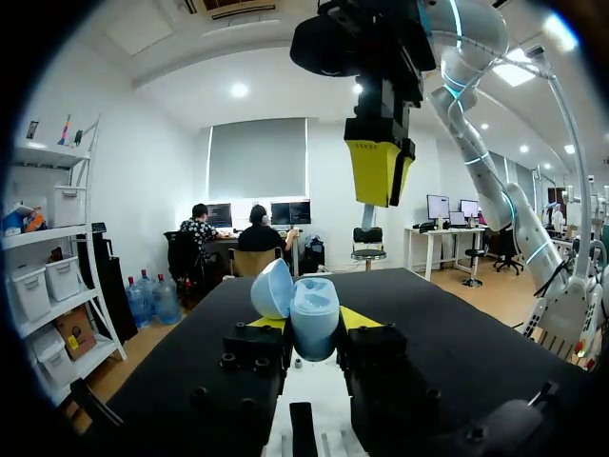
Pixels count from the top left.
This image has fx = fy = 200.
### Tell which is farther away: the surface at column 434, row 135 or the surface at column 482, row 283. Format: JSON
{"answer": "surface at column 434, row 135"}

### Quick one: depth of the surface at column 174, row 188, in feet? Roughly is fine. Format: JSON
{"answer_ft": 7}

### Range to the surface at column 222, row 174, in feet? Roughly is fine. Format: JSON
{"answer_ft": 9}

